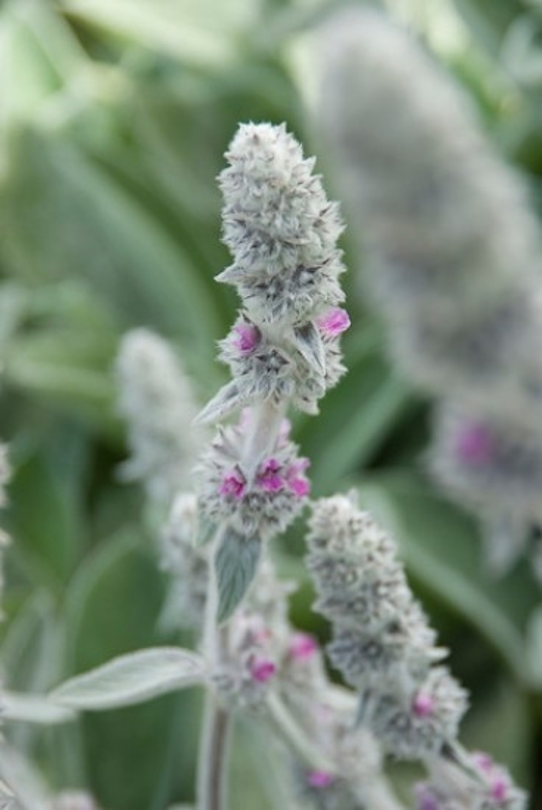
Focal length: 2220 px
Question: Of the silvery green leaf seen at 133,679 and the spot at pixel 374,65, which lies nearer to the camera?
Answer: the silvery green leaf seen at 133,679

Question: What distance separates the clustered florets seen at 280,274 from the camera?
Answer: 47 centimetres

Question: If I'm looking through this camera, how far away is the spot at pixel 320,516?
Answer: 52 centimetres

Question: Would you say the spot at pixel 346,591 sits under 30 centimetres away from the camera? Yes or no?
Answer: no

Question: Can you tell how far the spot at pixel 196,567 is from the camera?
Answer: 60 centimetres

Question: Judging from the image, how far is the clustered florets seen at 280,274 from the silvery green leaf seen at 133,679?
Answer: 14 centimetres

